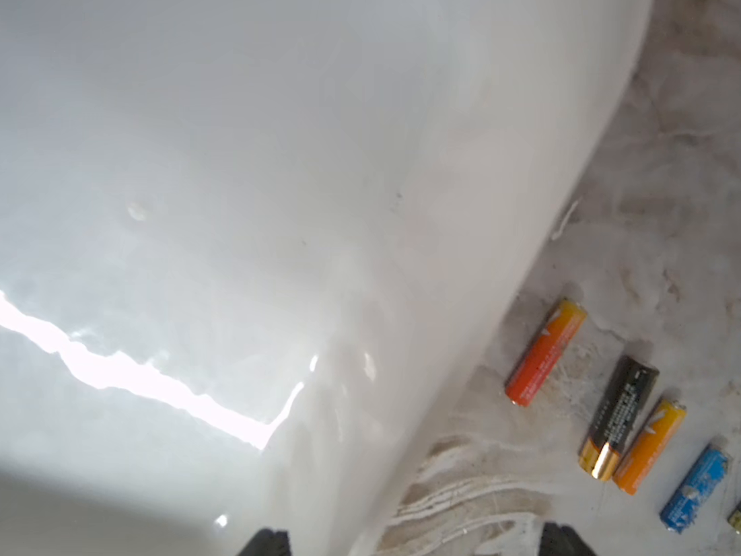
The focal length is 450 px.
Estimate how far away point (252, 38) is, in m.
0.128
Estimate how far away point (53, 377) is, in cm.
14.1
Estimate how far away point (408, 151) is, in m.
0.147
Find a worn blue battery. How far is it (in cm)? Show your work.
Location: (707, 473)
Opposite edges: (668, 528), (725, 447)
Apparent size = √((725 − 668)² + (528 − 447)²) = 99 px
Real size ≈ 4.4 cm
Distance from the camera = focal length × real size / apparent size = 450 × 4.4 / 99 = 20.0 cm
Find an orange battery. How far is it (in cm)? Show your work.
Location: (563, 322)
Opposite edges: (511, 400), (575, 303)
Apparent size = √((575 − 511)² + (400 − 303)²) = 116 px
Real size ≈ 4.2 cm
Distance from the camera = focal length × real size / apparent size = 450 × 4.2 / 116 = 16.3 cm
